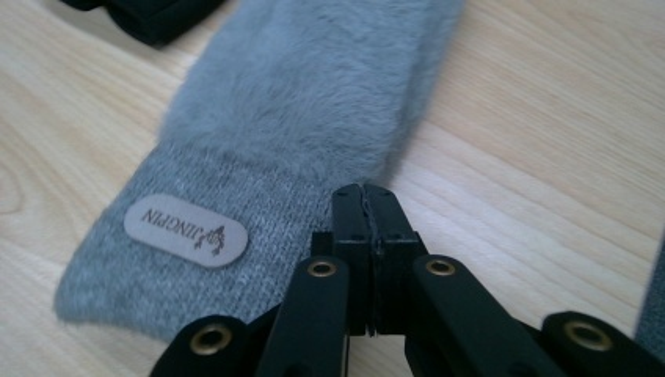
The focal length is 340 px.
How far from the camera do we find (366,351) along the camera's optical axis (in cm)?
12.1

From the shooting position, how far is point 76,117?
0.154 m

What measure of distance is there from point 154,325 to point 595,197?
174 millimetres

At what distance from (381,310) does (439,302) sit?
2.0 centimetres

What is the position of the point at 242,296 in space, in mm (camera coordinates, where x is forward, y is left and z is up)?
(98, 26, -31)

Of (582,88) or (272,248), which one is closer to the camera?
(272,248)

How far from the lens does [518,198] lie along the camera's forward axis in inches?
5.64

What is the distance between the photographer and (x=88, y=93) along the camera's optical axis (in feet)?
0.520

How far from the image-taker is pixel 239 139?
0.451 feet

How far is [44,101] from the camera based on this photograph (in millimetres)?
156

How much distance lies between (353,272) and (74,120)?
0.496ft

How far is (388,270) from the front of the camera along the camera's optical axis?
0.077m

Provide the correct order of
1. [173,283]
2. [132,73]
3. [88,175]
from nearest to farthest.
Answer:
[173,283] → [88,175] → [132,73]

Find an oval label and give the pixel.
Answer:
[187,231]

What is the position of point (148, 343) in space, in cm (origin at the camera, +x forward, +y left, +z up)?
(10.7, 5.8, -4.9)

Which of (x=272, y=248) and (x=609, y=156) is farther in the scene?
(x=609, y=156)

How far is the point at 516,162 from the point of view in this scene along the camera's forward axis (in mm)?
150

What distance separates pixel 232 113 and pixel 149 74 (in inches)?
2.17
